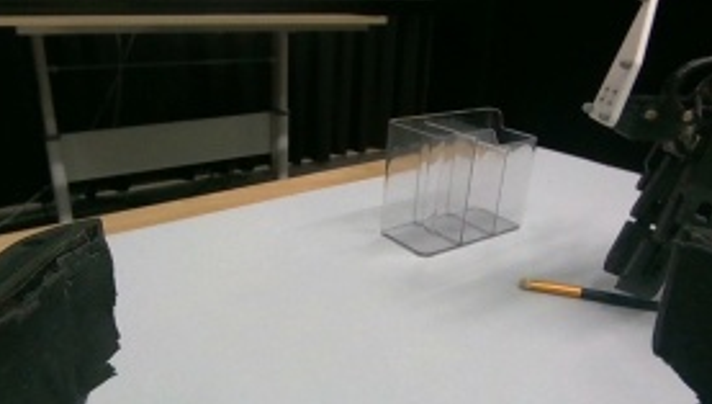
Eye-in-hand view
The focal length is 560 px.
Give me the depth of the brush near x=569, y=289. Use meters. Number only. 0.41
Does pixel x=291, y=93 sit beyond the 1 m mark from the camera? yes
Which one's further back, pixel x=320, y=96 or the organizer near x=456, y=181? pixel x=320, y=96
